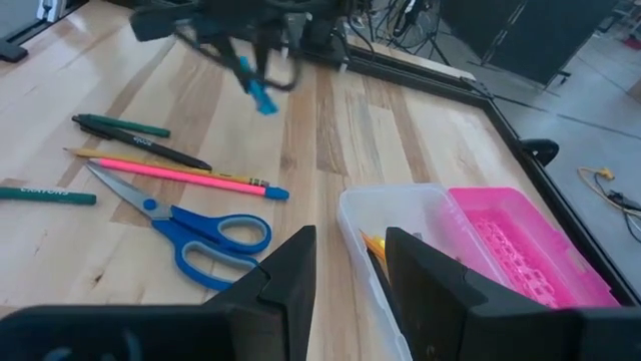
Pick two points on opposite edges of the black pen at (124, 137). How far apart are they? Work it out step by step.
True size: about 14.3 cm
Endpoints: (73, 120), (211, 168)
Size in pixels = sqrt((211 - 73)^2 + (168 - 120)^2) = 146 px
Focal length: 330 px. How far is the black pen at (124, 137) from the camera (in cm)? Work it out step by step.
Distance from the camera = focal length * true size / size in pixels = 330 * 14.3 / 146 = 32.3 cm
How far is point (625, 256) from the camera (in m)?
2.008
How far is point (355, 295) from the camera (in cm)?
28.5
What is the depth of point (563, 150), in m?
2.824
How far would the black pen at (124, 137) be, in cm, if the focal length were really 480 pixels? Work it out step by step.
Distance from the camera = focal length * true size / size in pixels = 480 * 14.3 / 146 = 47.0 cm
